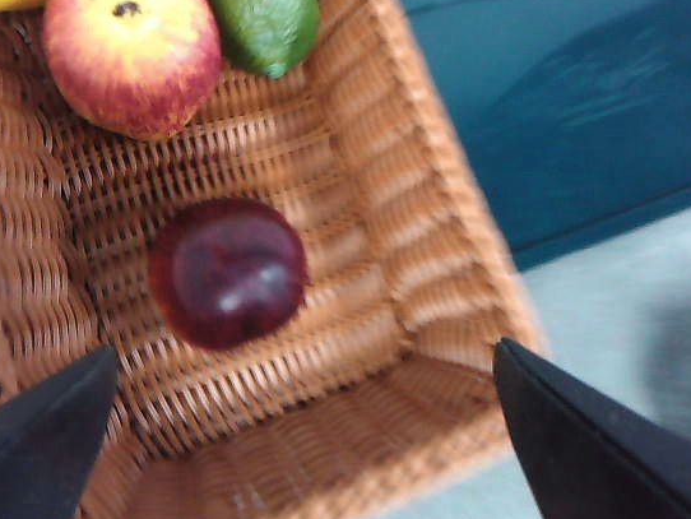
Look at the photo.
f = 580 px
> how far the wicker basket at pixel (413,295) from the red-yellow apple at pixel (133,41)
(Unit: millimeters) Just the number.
159
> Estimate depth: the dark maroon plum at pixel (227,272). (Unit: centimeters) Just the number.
21
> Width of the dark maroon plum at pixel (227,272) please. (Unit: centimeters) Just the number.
6
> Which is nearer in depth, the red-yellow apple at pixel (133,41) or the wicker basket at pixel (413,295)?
red-yellow apple
